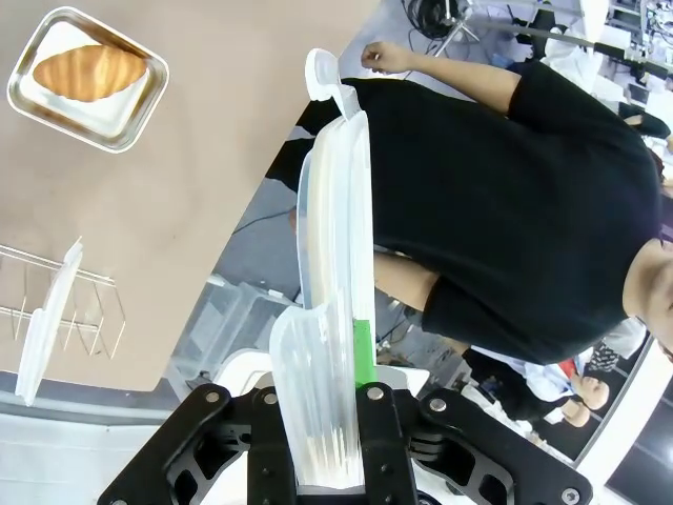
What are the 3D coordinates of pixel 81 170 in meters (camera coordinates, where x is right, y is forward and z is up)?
(-0.331, 0.412, 0.116)

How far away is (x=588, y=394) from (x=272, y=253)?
5.928 ft

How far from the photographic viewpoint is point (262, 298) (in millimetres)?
1994

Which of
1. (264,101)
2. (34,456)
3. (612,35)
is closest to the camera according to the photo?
(264,101)

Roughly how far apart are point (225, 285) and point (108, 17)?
1.545 m

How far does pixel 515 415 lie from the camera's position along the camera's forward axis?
7.703 feet

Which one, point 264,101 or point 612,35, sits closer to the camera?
point 264,101

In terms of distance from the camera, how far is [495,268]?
1.718ft

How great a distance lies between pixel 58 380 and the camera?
1.620ft

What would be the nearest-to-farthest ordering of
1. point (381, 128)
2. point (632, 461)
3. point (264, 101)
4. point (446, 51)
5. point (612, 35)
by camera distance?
point (264, 101)
point (381, 128)
point (446, 51)
point (612, 35)
point (632, 461)

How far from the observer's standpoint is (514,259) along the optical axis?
50.5 centimetres

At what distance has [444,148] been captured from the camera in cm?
55.8

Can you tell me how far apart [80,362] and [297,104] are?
55.8 cm

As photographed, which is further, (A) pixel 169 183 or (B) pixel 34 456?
(B) pixel 34 456

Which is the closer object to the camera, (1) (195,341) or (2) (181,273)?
(2) (181,273)

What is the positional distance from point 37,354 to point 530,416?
2757 millimetres

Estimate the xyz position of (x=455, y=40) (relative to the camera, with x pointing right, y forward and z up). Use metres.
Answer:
(0.721, 1.979, 1.325)

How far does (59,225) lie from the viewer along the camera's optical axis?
0.418 metres

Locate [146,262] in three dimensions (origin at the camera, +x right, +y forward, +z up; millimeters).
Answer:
(-290, 538, -4)

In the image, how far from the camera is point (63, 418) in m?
1.422

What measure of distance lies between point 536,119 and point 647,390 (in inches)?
170.20

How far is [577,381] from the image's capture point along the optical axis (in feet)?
5.652

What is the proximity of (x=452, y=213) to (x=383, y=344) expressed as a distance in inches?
112.76
